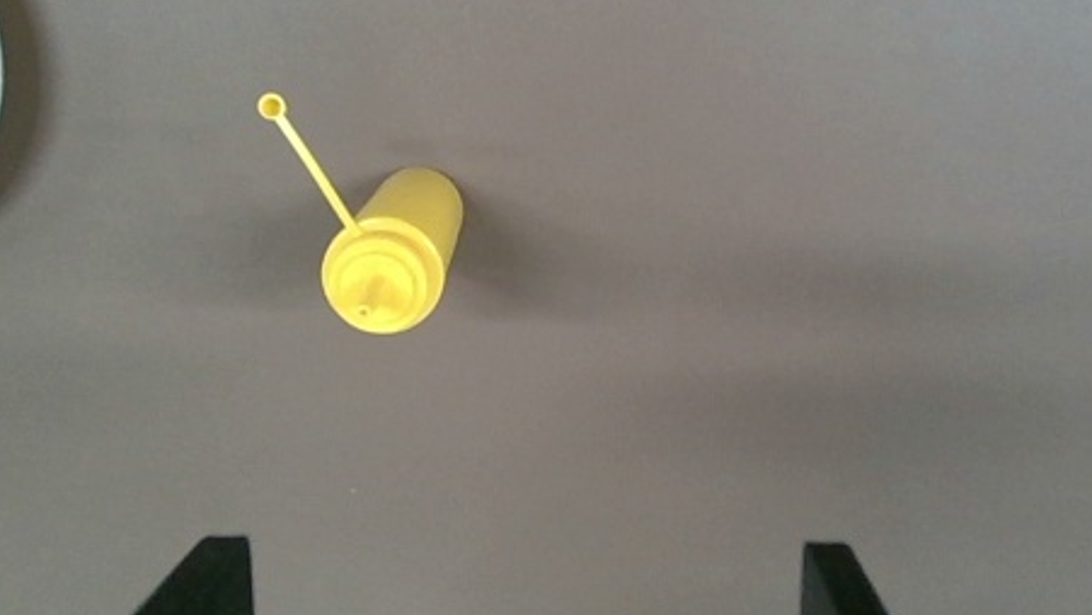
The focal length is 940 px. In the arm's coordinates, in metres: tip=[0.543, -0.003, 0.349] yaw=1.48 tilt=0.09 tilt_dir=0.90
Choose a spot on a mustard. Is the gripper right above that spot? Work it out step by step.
Mustard: pixel (391, 255)
Where the gripper would land: (522, 226)
Offset right in the image ≈ -0.051 m
Offset up in the image ≈ 0.015 m (measured parallel to the ground, though from here the point appears below the landing spot)
Image right, in the arm's axes = (cos(yaw), sin(yaw)) = (cos(1.48), sin(1.48)) = (0.091, 0.996)
Image up, in the arm's axes = (-sin(yaw), cos(yaw)) = (-0.996, 0.091)
Move = offset right × image right + offset up × image up = -0.051 × (0.091, 0.996) + 0.015 × (-0.996, 0.091) = (-0.020, -0.049) m
Target = tip + move = (0.543, -0.003) + (-0.020, -0.049) = (0.523, -0.052) m
Distance to move = √((-0.020)² + (-0.049)²) = 0.053 m
Lined up (within 0.02 m)? 0.053 ≥ 0.02, so no
